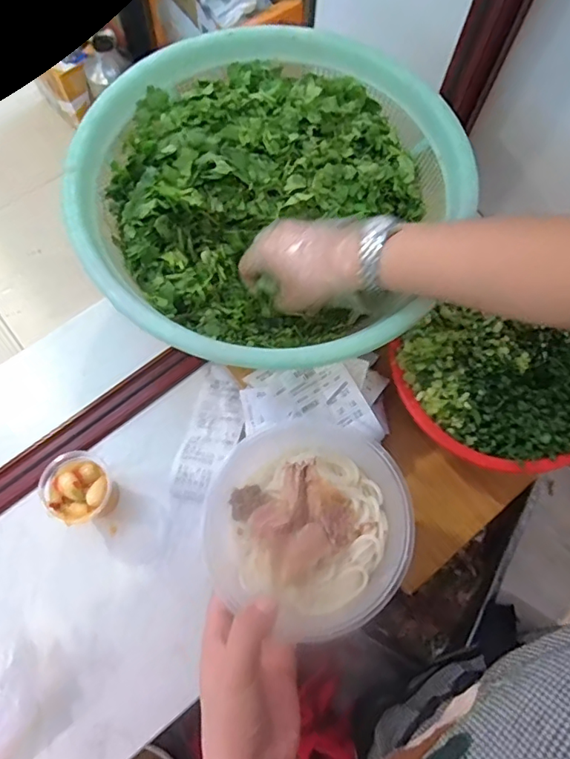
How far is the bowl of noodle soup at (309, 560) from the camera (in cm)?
39.6
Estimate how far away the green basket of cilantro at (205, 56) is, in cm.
50.8
